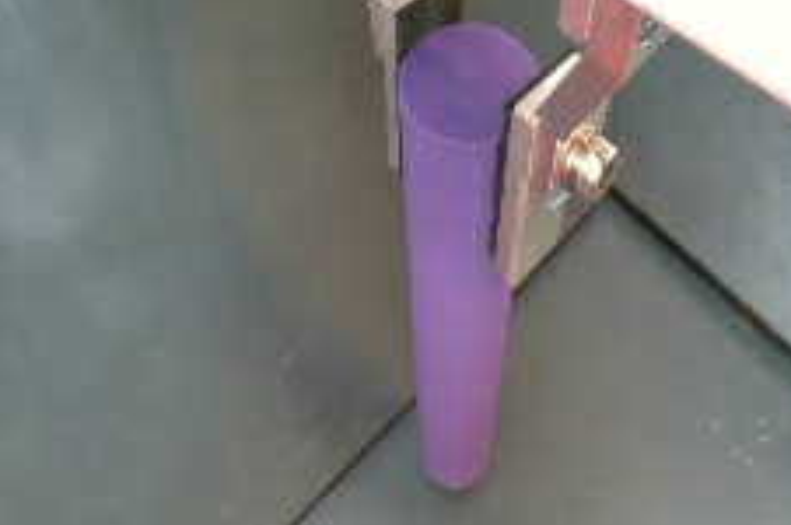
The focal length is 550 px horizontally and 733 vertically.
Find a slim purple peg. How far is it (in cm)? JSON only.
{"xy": [460, 82], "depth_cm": 13.8}
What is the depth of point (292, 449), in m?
0.248
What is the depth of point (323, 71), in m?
0.245
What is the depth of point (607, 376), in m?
0.293
